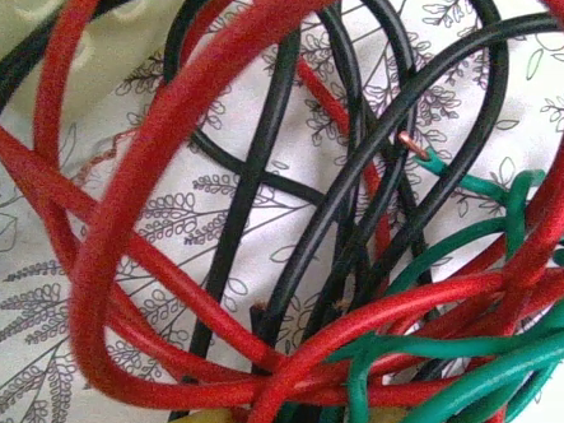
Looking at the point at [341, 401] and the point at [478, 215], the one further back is the point at [478, 215].
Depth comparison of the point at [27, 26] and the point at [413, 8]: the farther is the point at [413, 8].
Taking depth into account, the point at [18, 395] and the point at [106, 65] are 7.0 centimeters apart.
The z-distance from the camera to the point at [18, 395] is 9.8 centimeters.
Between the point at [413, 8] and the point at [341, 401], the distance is 9.6 centimeters.
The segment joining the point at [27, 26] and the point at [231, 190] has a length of 4.9 centimeters.
